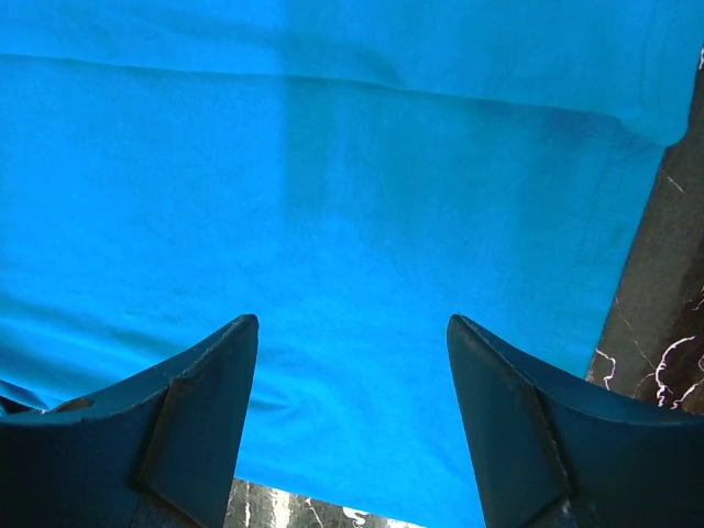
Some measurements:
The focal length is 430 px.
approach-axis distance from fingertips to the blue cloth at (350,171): 3.2 inches
